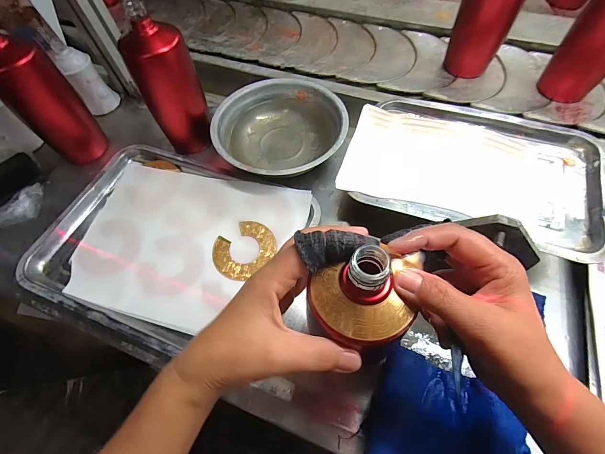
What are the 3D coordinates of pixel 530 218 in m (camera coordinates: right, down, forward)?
(0.273, -0.010, 0.380)

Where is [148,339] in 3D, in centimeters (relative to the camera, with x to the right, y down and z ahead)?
(-17.4, 12.7, 35.8)

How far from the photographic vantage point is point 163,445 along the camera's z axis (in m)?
0.209

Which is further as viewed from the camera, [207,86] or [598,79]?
[207,86]

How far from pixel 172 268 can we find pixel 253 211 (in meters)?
0.133

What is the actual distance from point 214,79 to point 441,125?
0.418 meters

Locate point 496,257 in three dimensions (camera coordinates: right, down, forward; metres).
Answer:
(0.127, 0.020, 0.207)

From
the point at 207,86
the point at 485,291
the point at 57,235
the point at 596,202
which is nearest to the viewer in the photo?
the point at 485,291

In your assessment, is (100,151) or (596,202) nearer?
(596,202)

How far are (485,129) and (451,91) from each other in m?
0.117

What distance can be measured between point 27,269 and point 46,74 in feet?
0.863

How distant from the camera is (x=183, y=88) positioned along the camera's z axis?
1.458 ft

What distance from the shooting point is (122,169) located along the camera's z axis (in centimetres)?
49.9

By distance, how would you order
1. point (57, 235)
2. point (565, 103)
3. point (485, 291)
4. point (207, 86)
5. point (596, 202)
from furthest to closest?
point (207, 86) > point (565, 103) > point (57, 235) > point (596, 202) > point (485, 291)

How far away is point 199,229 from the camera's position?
0.443 m

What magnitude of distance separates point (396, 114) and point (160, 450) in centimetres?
47.7

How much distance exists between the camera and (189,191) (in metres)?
0.476

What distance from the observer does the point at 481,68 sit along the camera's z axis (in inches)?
21.05

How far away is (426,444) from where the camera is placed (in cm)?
28.8

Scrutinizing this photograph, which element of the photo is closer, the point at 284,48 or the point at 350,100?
the point at 350,100

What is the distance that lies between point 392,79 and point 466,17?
5.27 inches

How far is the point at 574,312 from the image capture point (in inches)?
14.88

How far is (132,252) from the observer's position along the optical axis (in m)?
0.435
